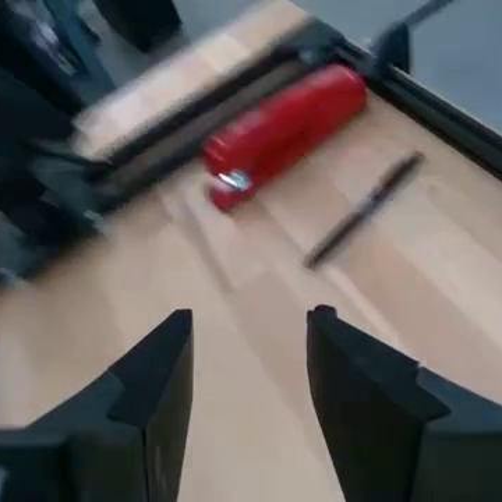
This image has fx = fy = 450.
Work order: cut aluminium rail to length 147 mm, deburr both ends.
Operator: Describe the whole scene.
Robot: A blurry view looks past two dark gripper fingers toward a light wooden surface. A red stapler and a dark, pen-like object lie on it, near a black frame or rail. Dark equipment and a grey floor are visible in the background.
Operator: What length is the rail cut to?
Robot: 147 mm
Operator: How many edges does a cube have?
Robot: A cube has 12 edges.
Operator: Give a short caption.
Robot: Gripper above a wooden work surface
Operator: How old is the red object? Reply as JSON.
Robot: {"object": "red object", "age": null, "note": "can't tell from the photo"}
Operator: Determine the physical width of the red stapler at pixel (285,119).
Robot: 0.066 m.
